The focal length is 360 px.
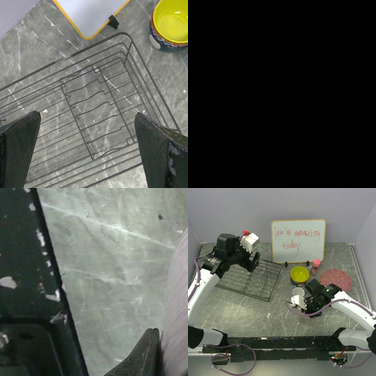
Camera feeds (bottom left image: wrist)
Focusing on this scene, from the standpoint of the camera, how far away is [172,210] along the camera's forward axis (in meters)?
0.203

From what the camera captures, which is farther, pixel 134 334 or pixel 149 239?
pixel 134 334

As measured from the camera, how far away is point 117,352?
0.869 ft

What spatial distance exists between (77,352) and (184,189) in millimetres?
143

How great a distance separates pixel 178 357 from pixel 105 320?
0.158 metres

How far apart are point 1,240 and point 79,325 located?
75mm

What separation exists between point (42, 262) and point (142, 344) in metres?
0.135

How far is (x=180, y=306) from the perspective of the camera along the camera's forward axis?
11.0 cm

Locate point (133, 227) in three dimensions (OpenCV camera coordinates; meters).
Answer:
(0.024, -0.032, 0.215)

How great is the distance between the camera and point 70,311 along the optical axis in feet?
0.855

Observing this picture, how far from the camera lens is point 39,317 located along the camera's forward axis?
0.877 feet

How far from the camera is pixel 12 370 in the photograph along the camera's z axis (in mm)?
291

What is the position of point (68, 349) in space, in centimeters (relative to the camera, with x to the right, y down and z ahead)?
(-1.7, 4.9, 27.4)

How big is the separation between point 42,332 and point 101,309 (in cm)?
4.5

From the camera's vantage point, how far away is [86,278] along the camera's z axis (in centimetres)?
24.2

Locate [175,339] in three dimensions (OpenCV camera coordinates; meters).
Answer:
(0.024, 0.017, 0.103)

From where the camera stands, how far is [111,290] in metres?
0.241

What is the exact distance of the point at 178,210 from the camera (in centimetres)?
20.2

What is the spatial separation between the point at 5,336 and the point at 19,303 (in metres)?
0.028
